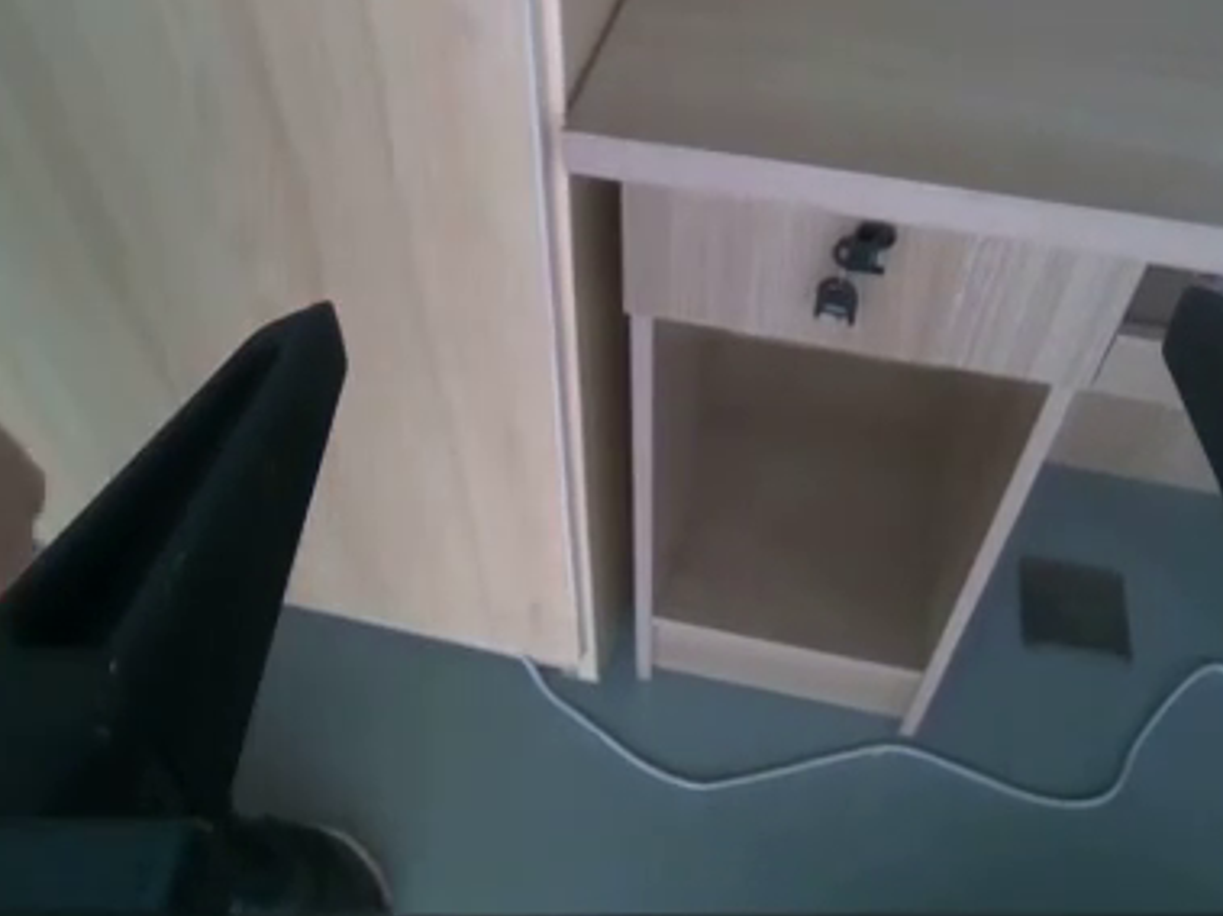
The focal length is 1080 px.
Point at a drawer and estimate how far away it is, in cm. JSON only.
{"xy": [998, 308], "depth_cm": 59.7}
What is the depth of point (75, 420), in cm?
87.1
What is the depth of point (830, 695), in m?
1.032
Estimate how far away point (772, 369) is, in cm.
115.2
